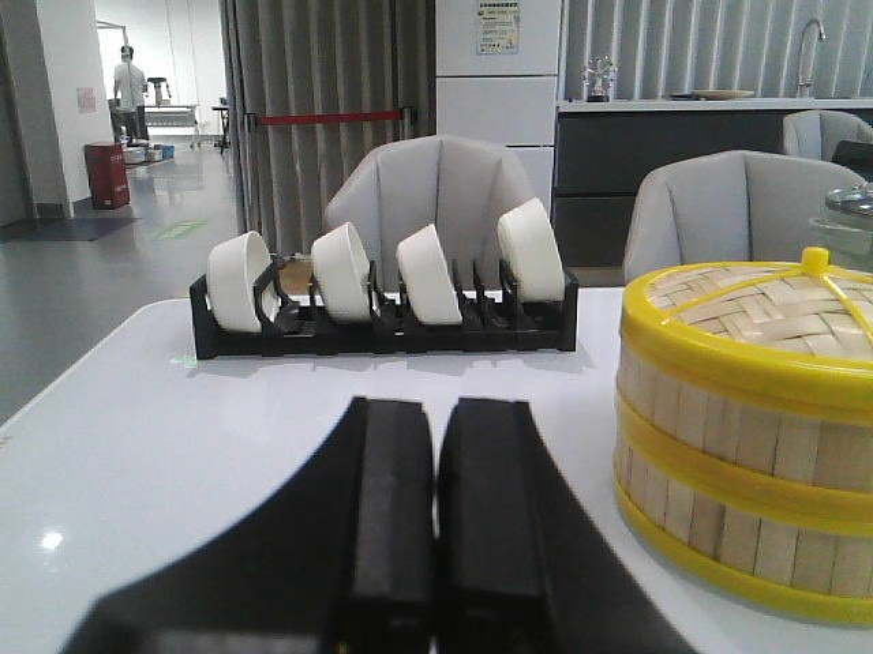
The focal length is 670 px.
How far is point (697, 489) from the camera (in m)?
0.374
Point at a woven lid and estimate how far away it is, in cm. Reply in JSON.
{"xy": [780, 330], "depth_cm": 35.7}
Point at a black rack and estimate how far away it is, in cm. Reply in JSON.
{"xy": [508, 323], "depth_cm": 74.1}
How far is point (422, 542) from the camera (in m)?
0.088
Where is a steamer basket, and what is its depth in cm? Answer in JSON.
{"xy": [744, 398], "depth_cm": 34.5}
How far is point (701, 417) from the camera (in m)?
0.365
